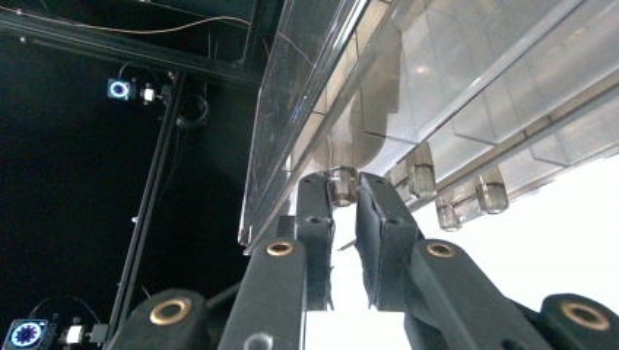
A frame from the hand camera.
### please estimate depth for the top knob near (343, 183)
Roughly 9.2cm from the viewpoint.

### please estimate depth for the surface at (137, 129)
Roughly 125.8cm from the viewpoint.

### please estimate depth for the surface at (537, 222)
Roughly 13.0cm from the viewpoint.

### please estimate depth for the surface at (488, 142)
Roughly 8.8cm from the viewpoint.

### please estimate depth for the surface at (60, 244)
Roughly 101.1cm from the viewpoint.

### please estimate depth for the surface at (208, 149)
Roughly 132.6cm from the viewpoint.

